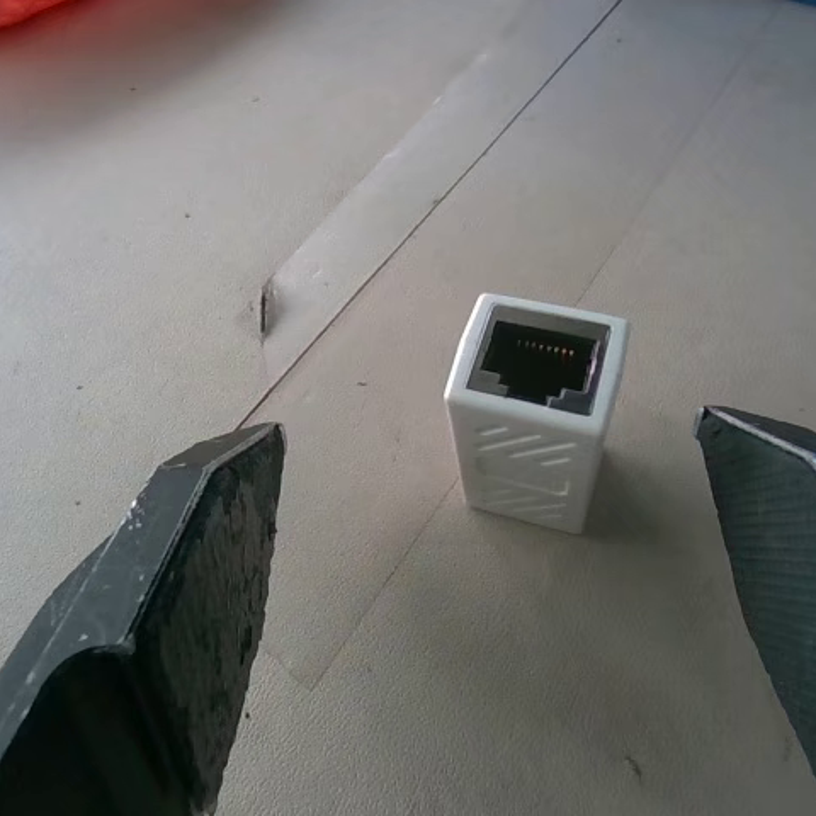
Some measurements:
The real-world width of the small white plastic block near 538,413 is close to 0.9 inches.
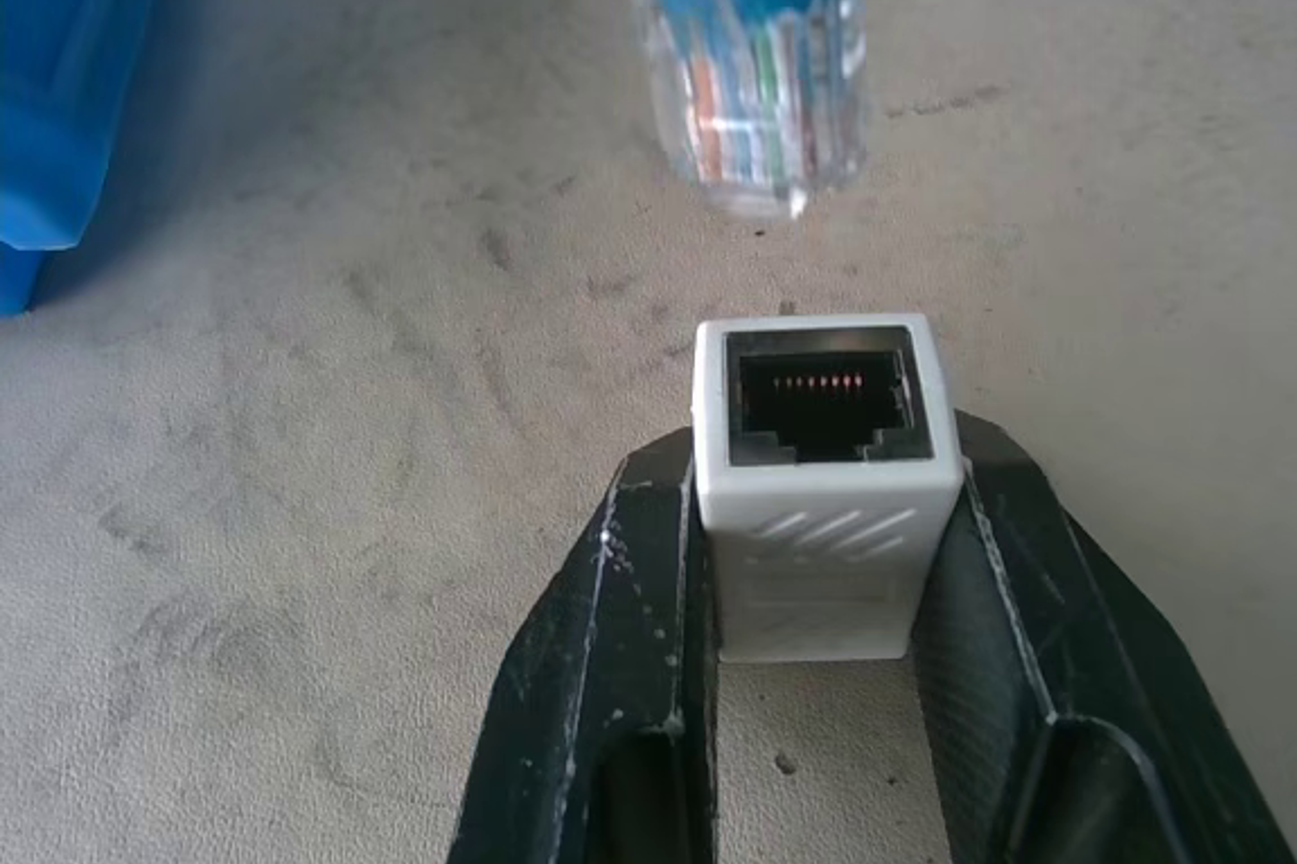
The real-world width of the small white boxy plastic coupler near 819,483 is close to 0.8 inches.
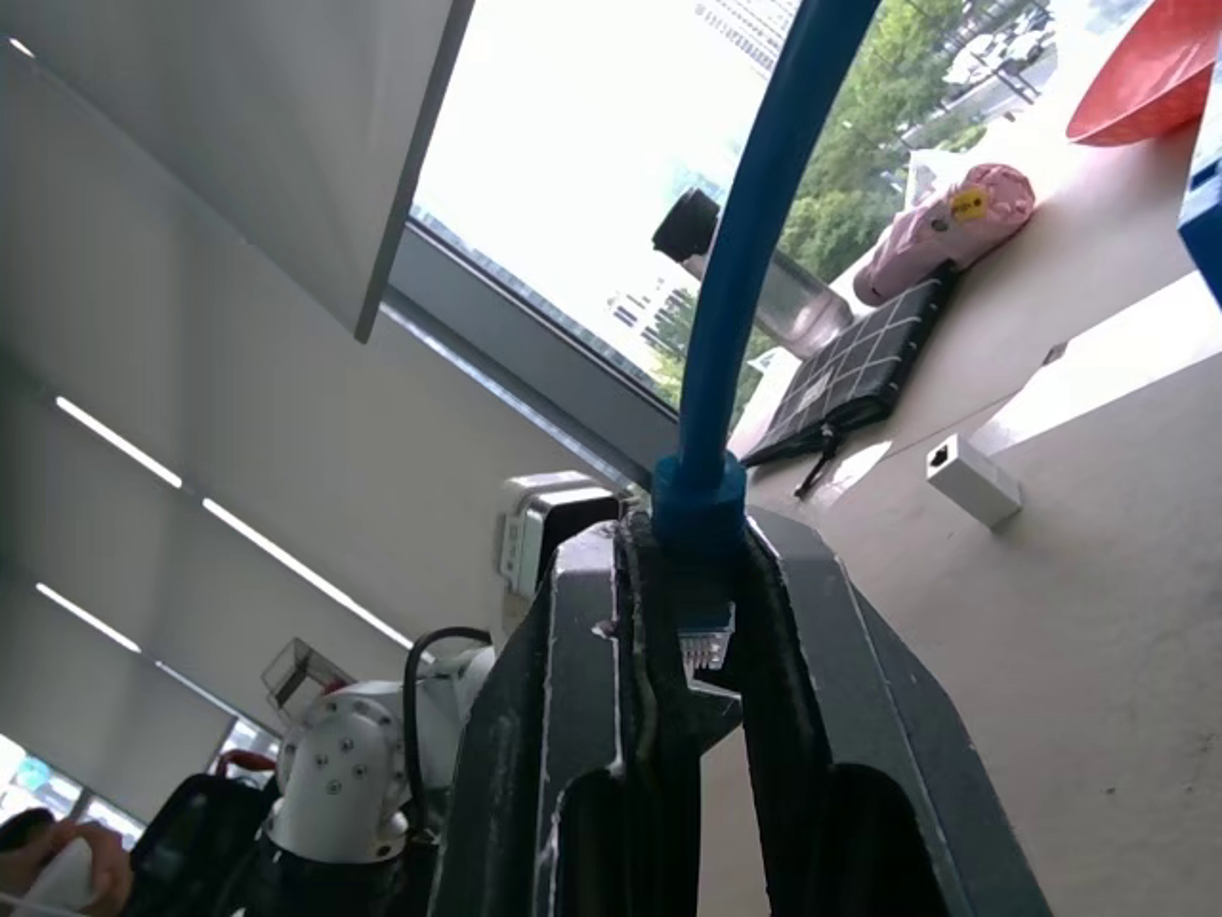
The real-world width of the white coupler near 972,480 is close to 0.9 inches.
